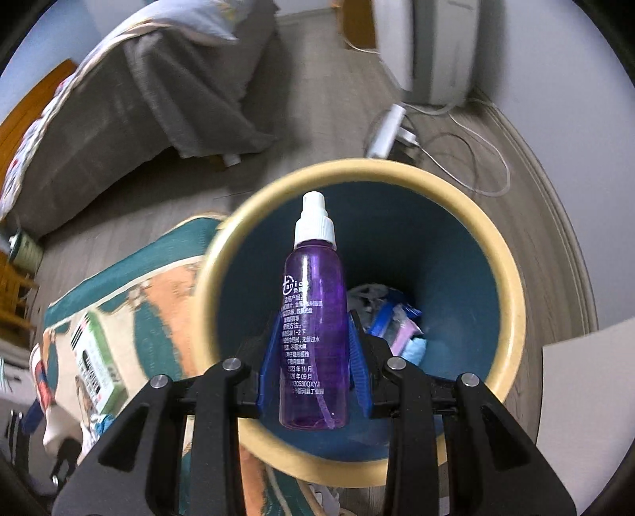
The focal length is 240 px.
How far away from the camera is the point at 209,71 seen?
1.303 ft

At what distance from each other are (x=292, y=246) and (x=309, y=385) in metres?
0.17

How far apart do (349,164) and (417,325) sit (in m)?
0.25

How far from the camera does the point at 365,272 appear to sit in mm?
336

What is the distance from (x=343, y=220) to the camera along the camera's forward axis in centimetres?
24.8

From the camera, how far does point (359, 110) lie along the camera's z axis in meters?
0.64

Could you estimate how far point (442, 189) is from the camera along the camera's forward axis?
0.591ft

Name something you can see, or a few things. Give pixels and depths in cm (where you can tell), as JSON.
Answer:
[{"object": "green-and-white carton", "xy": [99, 369]}, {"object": "purple spray bottle", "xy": [314, 337], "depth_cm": 9.9}, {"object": "waste bin", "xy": [512, 286], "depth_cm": 13.7}]

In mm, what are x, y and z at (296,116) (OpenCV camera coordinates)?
(-55, -453, 677)

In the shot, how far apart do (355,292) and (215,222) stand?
8.82 inches

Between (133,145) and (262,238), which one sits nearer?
(262,238)

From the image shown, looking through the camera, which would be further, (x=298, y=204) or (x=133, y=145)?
(x=133, y=145)

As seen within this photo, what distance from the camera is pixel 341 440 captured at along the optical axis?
15.5 cm

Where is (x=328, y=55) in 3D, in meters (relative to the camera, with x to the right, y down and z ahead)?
(0.070, -1.008, 0.892)

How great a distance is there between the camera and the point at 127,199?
69.8 cm

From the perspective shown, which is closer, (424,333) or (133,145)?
(424,333)

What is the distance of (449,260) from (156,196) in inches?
31.79

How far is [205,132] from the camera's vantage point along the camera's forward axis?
1.579 feet
